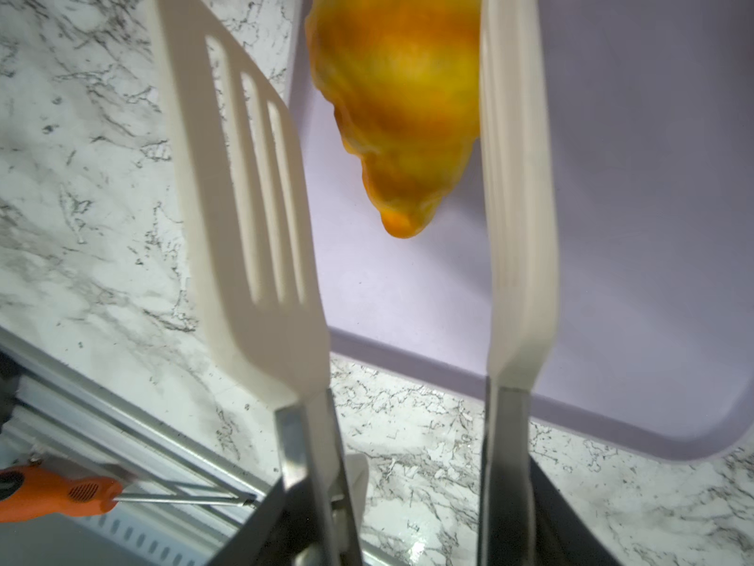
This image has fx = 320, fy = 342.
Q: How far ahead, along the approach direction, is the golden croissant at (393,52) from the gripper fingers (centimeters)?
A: The forward distance from the fingertips along the approach axis to the golden croissant at (393,52) is 5.7 centimeters.
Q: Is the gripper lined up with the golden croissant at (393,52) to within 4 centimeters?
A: nope
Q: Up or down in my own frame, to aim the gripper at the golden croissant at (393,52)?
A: In the gripper's own frame, pointing straight at the golden croissant at (393,52) requires the gripper to move up.
